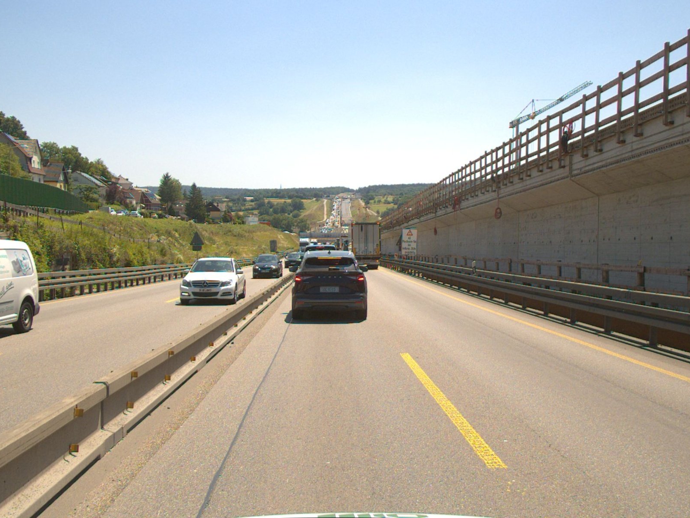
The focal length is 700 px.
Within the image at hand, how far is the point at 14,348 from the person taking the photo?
1171 cm

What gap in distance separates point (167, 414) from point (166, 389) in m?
0.70

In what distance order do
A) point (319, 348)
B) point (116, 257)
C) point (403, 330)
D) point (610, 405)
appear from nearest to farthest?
point (610, 405) → point (319, 348) → point (403, 330) → point (116, 257)

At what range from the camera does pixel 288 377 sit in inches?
345

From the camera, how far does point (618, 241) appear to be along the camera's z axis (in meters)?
22.1

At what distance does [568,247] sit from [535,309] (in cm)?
826

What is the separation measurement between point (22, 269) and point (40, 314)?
1.17m

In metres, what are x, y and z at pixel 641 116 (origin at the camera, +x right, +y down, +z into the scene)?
(7.78, -3.56, 18.34)

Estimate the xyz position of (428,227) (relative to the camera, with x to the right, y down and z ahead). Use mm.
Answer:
(7738, -2753, 64721)

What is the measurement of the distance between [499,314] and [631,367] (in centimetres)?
794

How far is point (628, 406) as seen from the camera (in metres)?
7.05

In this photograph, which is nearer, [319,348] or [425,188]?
[319,348]

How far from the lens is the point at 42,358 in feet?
34.6

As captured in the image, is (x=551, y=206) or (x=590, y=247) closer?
(x=590, y=247)

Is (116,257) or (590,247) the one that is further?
(116,257)

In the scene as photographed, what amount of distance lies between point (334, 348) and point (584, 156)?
14.2 meters

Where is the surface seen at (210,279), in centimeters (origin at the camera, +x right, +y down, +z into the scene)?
(-438, 62, 2253)

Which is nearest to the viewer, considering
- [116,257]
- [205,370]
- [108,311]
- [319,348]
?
[205,370]

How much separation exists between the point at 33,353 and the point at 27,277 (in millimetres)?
3529

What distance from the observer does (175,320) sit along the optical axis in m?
16.6

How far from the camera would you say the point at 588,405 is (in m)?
7.21

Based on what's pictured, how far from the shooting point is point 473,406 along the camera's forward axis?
7.12 m

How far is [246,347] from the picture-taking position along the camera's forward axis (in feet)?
38.5
